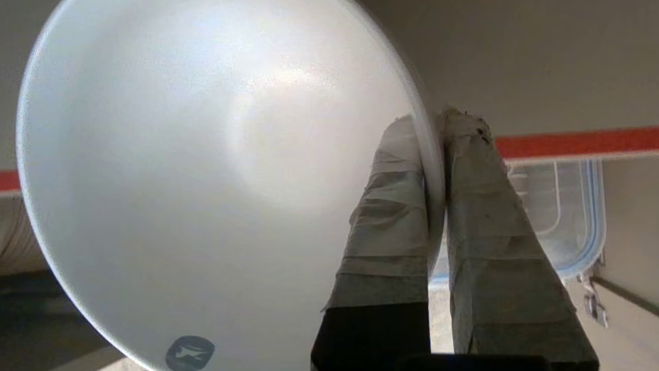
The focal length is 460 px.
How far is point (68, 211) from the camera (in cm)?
13.1
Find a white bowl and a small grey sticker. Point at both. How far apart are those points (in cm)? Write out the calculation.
White bowl: at (218, 87), depth ≈ 15.4 cm
Small grey sticker: at (189, 353), depth ≈ 13.4 cm
Difference across the image ≈ 8.1 cm
Depth difference = 15.4 - 13.4 = 2.0 cm
Total distance = √(difference across the image² + depth difference²) = √(8.1² + 2.0²) = 8.3 cm
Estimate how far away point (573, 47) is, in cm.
17.8
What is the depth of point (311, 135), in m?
0.16
